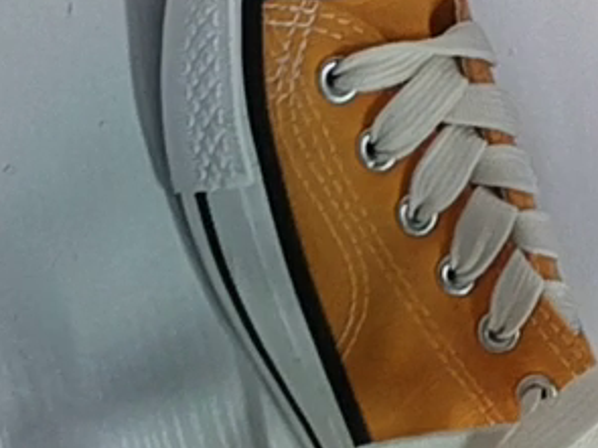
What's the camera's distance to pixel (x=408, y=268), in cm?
15.3 cm

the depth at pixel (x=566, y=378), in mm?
148 mm

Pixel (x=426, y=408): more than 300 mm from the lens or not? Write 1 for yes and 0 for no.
0

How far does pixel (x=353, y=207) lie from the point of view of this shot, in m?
0.148 m

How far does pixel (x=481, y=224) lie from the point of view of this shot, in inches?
5.9 in

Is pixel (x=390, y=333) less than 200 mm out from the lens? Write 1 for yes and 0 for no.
1

